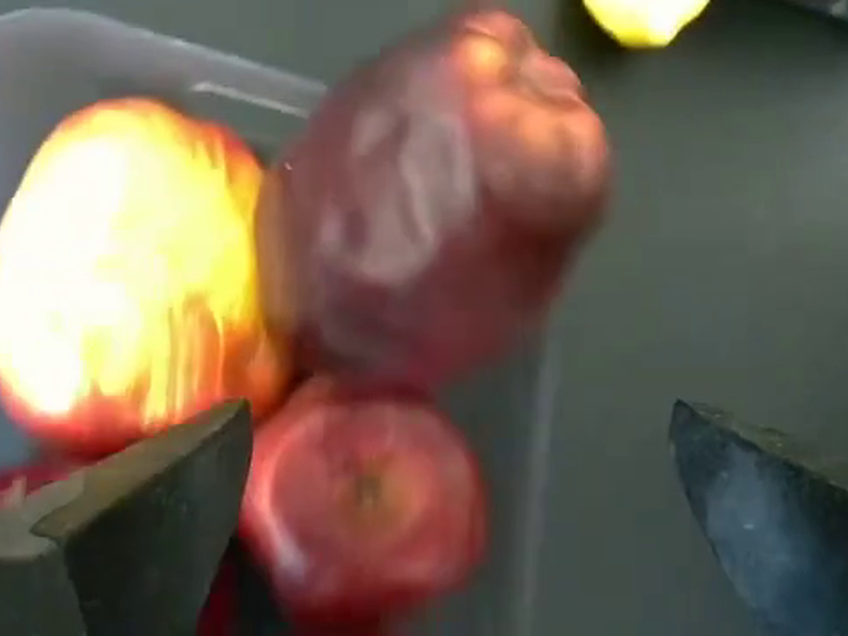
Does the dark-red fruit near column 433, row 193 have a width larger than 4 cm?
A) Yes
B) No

A)

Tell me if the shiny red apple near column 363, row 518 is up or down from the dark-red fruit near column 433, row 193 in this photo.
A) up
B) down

B)

